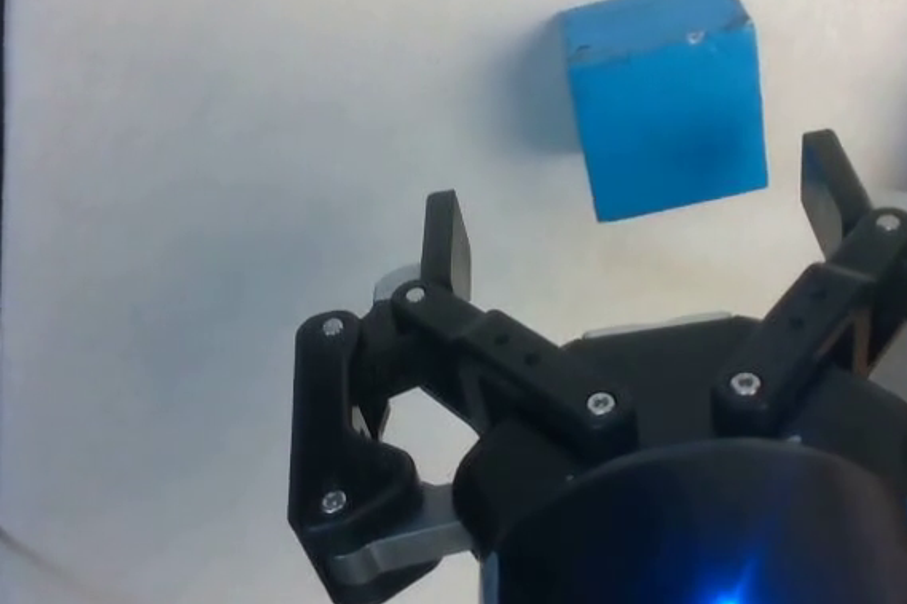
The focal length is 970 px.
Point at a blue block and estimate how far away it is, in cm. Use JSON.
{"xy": [660, 58], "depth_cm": 25.6}
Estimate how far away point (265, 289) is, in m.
0.36
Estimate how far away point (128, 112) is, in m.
0.32
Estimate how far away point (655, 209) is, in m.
0.28
